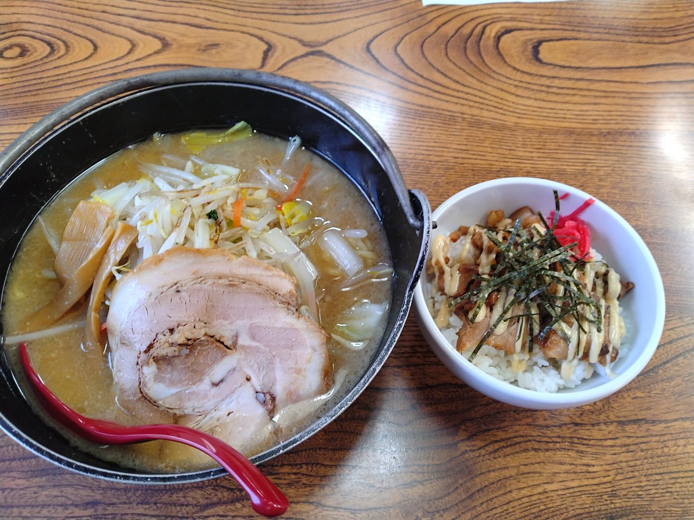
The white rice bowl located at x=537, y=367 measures 120 millimetres across.
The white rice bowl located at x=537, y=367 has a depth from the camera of 272 millimetres.
